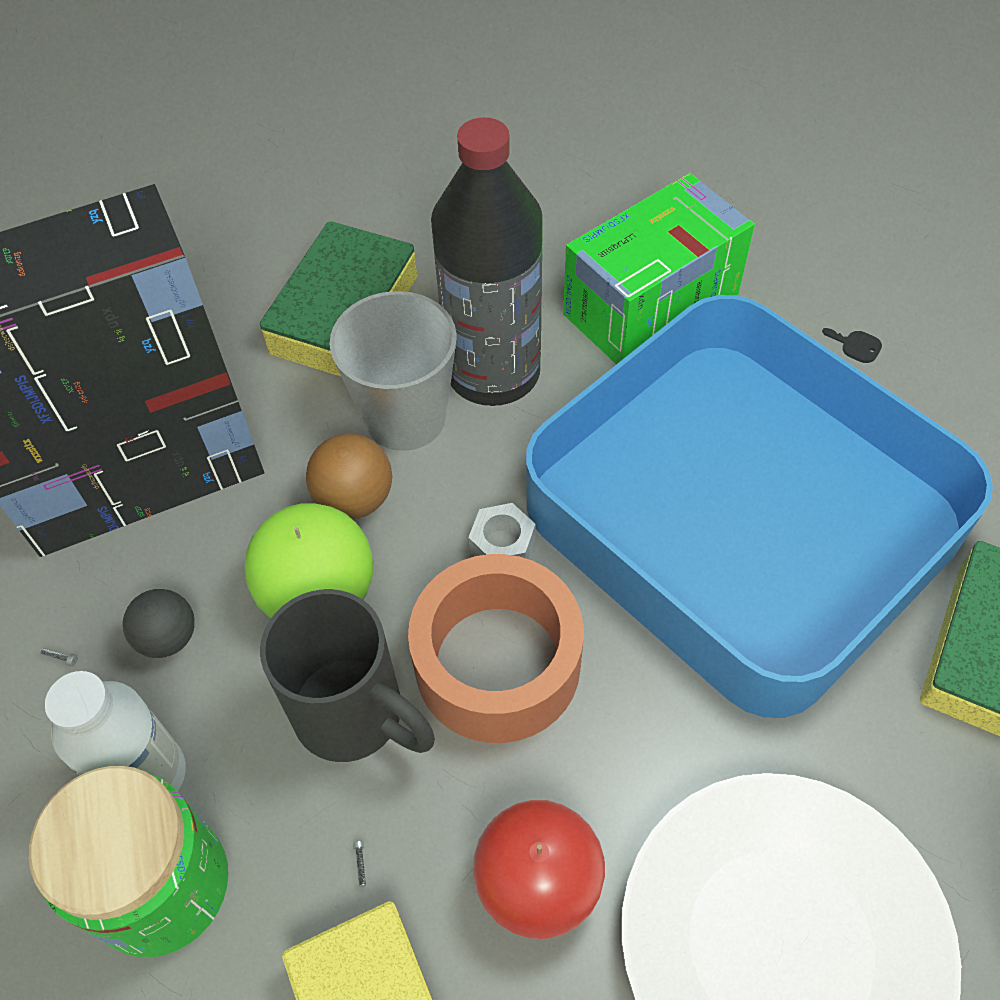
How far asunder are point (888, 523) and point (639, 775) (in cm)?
24.3

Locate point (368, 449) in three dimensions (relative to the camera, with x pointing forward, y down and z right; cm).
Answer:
(71.2, -3.3, -8.5)

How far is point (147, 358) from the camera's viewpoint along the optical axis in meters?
0.63

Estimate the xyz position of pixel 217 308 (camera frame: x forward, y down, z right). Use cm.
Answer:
(84.9, -14.8, -21.8)

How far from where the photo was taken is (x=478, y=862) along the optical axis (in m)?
0.58

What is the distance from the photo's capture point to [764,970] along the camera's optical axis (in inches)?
23.04

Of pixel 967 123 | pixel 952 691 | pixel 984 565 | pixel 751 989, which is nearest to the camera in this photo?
pixel 751 989

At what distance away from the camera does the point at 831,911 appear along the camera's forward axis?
0.60 meters

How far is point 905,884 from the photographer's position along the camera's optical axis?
59.5cm

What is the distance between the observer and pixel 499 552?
0.71 m

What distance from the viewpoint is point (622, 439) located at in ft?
2.53

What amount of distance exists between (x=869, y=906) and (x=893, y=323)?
43.0 cm

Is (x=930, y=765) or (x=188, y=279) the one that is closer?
(x=188, y=279)

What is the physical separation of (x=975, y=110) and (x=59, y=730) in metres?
0.87

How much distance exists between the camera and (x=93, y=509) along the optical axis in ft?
2.36

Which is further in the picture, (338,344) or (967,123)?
(967,123)

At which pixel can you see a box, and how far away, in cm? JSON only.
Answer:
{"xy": [109, 376], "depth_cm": 63.3}

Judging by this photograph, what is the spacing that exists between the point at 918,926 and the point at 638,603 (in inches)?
9.19

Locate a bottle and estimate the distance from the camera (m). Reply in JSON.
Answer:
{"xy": [109, 729], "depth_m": 0.566}
